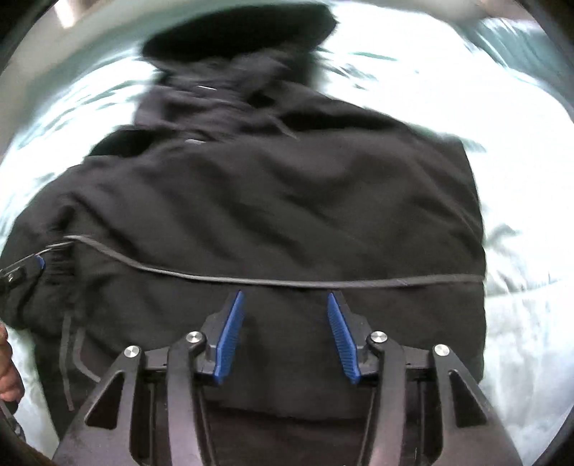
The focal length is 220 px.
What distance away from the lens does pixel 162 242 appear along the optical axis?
135 millimetres

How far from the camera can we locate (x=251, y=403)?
100 mm

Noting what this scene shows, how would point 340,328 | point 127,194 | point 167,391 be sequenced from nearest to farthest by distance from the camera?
point 167,391 < point 340,328 < point 127,194

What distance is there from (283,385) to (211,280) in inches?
2.96

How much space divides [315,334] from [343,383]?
0.034 m

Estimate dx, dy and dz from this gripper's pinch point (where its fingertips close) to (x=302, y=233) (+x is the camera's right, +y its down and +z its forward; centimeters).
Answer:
(1.0, -4.1, 0.6)

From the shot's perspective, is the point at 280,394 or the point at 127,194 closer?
the point at 280,394

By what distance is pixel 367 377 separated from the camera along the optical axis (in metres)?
0.062

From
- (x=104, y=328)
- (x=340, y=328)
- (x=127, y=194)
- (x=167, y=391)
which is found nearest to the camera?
(x=167, y=391)

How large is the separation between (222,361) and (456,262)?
6.16 inches

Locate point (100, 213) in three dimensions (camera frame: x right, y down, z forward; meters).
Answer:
(-0.156, -0.024, 0.138)

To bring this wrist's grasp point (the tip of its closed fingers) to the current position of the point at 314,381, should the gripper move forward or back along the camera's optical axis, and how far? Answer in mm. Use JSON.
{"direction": "back", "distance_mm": 25}

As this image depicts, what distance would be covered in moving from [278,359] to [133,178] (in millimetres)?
176

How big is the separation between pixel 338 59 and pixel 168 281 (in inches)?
11.82

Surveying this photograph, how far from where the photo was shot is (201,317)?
0.389 feet

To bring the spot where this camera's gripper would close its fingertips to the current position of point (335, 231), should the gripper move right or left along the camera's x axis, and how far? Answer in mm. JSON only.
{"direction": "right", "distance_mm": 30}

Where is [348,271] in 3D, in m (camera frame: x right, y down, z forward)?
(0.038, 0.018, 0.127)

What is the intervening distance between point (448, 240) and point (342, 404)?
12.9 centimetres

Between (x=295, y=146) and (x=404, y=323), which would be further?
(x=295, y=146)

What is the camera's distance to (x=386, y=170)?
5.57 inches

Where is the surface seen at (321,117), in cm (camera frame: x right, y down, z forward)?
(3.0, -10.2, 16.1)

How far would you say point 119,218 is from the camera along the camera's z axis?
138 millimetres

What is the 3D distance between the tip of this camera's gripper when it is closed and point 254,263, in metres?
0.030

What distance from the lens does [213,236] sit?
0.450 feet

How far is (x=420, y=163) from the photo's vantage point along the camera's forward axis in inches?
5.58

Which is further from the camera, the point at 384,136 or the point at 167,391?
the point at 384,136

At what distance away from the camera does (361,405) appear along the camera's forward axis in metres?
0.096
